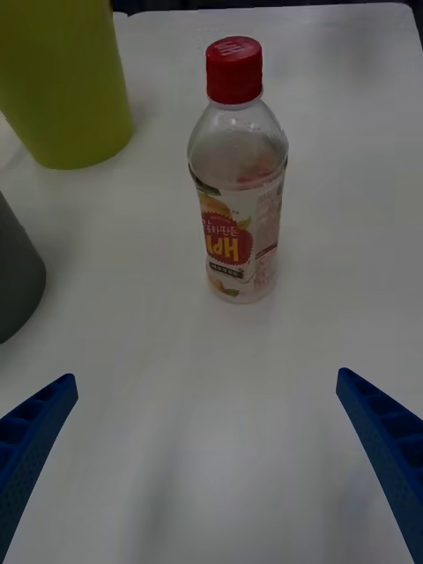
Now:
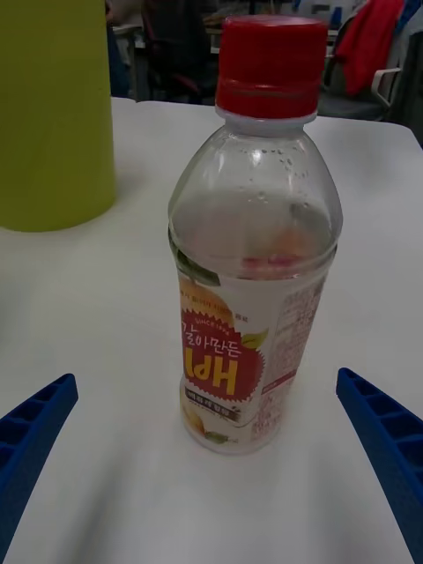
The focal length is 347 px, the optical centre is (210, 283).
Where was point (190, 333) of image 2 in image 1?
[208, 225]
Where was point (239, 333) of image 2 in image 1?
[235, 221]
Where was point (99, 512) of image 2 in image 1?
[167, 339]
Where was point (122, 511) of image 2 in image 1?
[180, 337]
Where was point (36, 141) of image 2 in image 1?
[68, 92]
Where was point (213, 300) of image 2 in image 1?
[219, 203]
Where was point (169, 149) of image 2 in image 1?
[171, 70]
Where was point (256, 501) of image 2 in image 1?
[259, 326]
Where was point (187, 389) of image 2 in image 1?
[210, 263]
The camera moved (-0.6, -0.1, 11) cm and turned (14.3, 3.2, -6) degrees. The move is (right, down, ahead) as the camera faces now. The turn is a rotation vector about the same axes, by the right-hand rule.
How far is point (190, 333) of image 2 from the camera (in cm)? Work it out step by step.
In image 1: (208, 225)
Lens distortion: small
Without the rotation = (208, 225) rotated by (-14.3, -3.2, 6) degrees = (190, 311)
Shift in y = 311 - 333 = -22 px
Pixels from centre = 311 - 283 = 28 px
Depth = (focal length · move down - pixels from centre · move ahead) / shift = (347 · (-0.1) - 28 · 11) / (-22) = (-34.7 - 308) / (-22) = -342.7 / (-22) = 15.6 cm
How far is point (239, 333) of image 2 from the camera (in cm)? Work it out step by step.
In image 1: (235, 221)
Lens distortion: small
Without the rotation = (235, 221) rotated by (-14.3, -3.2, 6) degrees = (217, 310)
Shift in y = 310 - 333 = -23 px
Pixels from centre = 310 - 283 = 27 px
Depth = (focal length · move down - pixels from centre · move ahead) / shift = (347 · (-0.1) - 27 · 11) / (-23) = (-34.7 - 297) / (-23) = -331.7 / (-23) = 14.4 cm
